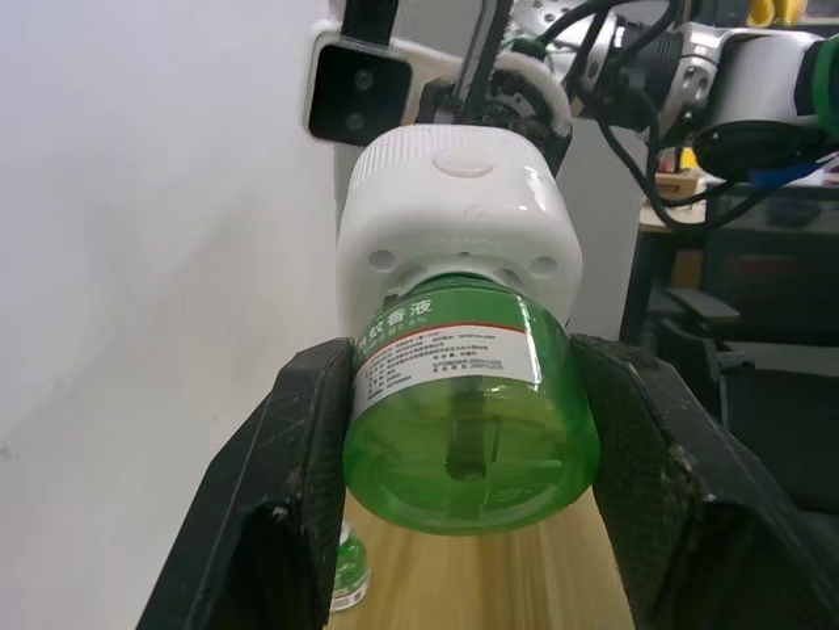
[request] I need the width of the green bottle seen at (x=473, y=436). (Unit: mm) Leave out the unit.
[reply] 37
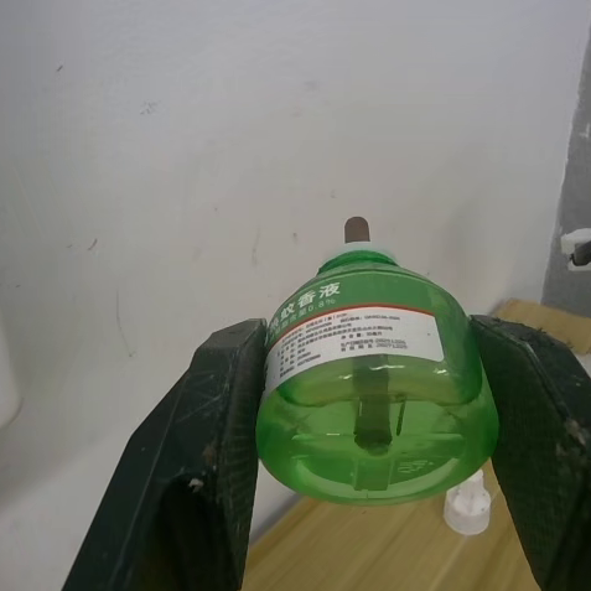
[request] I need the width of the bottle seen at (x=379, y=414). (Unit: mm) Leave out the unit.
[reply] 47
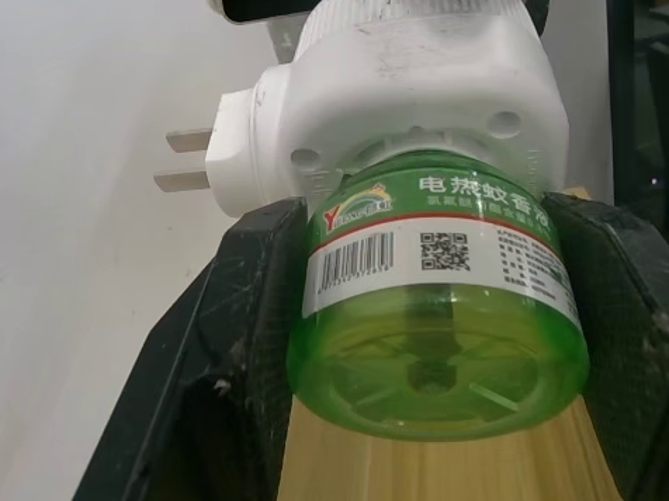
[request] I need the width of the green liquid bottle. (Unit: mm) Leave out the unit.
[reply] 36
